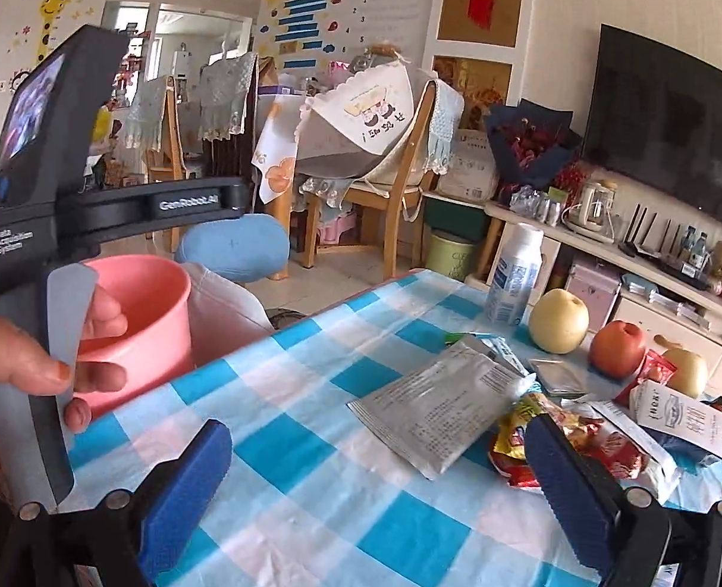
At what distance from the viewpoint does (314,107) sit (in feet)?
3.68

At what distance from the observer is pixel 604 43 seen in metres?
1.05

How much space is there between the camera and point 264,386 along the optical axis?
0.30 metres

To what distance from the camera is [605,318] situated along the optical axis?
1.18 m

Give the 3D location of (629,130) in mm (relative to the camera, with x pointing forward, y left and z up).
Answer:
(1139, -1139, 734)

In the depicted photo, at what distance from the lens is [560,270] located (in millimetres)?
1331

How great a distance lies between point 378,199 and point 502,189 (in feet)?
1.75

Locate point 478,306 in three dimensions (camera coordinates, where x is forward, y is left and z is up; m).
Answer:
(0.513, -0.171, -0.017)

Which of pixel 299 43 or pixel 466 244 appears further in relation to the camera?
pixel 299 43

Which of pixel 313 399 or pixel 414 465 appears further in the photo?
pixel 313 399

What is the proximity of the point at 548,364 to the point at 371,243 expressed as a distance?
176.1cm

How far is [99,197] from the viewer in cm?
10.5

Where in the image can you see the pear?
[561,317]

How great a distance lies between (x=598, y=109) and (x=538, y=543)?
167.4cm

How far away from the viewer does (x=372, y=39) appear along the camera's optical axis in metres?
1.76

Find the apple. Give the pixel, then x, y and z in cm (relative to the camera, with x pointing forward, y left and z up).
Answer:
(617,346), at (36.1, -31.2, -6.0)

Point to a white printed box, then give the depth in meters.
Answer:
(680, 412), 0.254 meters

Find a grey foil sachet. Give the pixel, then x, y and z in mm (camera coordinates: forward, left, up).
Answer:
[435,406], at (275, -59, -89)

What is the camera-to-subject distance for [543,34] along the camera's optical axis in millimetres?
1239

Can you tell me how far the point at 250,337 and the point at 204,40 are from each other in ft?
18.20

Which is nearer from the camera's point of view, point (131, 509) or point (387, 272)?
point (131, 509)
